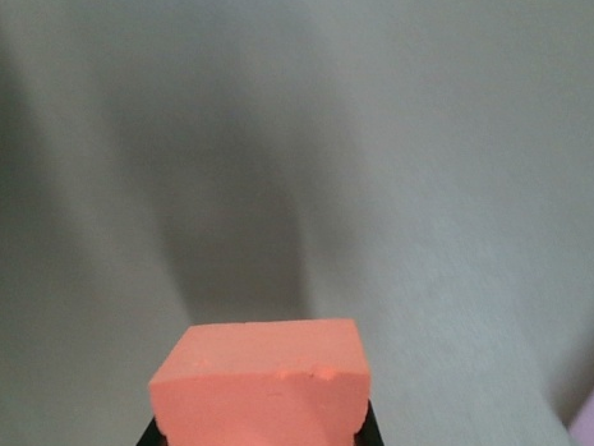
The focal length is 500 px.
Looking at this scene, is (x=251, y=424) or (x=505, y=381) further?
(x=505, y=381)

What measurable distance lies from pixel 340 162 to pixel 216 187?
0.070m

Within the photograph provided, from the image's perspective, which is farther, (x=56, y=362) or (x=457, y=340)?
(x=56, y=362)

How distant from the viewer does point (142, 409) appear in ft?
0.948

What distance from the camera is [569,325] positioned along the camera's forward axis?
26.1 cm

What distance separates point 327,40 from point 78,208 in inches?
6.67

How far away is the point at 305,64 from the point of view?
26.7 centimetres

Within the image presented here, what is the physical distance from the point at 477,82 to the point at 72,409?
29.8cm

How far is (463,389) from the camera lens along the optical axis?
0.269 metres

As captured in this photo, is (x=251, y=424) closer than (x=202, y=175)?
Yes

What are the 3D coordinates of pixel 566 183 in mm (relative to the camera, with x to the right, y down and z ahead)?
(141, -21, 257)

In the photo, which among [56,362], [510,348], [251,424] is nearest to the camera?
[251,424]

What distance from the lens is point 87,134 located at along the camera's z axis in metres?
0.283

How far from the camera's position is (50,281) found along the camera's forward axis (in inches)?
11.44

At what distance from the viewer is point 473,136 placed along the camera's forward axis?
260mm

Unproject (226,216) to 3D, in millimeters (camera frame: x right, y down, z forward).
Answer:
(-39, -3, 277)

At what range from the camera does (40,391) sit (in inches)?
11.63

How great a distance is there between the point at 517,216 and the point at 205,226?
170 millimetres

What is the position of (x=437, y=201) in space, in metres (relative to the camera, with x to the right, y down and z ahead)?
(0.075, -0.012, 0.264)

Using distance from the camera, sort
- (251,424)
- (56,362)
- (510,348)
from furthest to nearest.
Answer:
(56,362)
(510,348)
(251,424)

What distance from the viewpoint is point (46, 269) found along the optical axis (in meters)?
0.290

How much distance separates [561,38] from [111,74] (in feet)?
0.788
